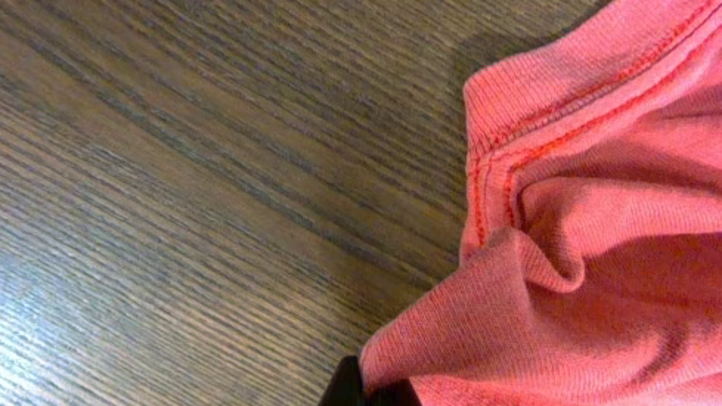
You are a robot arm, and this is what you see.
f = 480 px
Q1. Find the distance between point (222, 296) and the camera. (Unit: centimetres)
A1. 11.9 centimetres

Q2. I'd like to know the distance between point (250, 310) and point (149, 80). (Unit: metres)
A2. 0.062 metres

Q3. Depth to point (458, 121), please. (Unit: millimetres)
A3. 120 millimetres

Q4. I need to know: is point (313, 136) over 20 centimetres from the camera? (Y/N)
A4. N

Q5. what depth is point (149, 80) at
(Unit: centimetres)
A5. 12.0 centimetres

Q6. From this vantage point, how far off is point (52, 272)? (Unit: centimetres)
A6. 11.9 centimetres

